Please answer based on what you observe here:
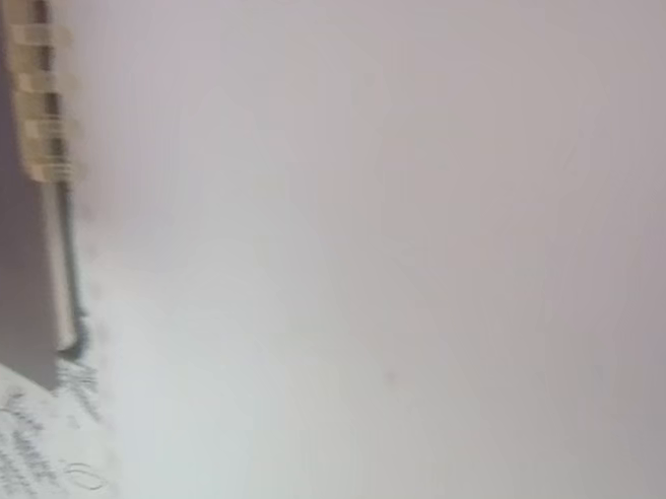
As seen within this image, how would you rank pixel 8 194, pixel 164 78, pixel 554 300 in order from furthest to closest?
pixel 8 194 → pixel 164 78 → pixel 554 300

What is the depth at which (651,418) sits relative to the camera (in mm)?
105

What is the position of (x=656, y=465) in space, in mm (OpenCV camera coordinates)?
(52, 32, 105)

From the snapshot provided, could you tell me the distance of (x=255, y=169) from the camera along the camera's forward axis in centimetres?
14.6

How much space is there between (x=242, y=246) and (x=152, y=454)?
0.244 ft

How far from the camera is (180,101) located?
0.157 m

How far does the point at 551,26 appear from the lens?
0.351 ft

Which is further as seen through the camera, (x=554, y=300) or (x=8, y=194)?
(x=8, y=194)

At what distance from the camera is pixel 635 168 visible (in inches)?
4.04

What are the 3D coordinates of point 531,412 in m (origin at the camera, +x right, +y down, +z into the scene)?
(0.035, 0.027, 0.116)

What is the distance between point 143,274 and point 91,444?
0.067 meters

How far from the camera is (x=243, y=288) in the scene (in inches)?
6.05

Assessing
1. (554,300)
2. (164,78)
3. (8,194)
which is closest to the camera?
(554,300)

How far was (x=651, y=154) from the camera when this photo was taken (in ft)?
0.332

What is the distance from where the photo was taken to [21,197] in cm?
19.8

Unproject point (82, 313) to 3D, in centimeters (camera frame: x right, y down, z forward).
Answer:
(-7.2, 1.8, 19.6)

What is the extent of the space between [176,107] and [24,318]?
95mm

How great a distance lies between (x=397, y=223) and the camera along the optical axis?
0.415 ft

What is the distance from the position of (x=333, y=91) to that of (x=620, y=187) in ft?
0.177

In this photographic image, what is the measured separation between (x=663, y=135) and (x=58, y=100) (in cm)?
14.5

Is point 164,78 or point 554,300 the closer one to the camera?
point 554,300

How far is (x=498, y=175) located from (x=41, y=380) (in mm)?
167
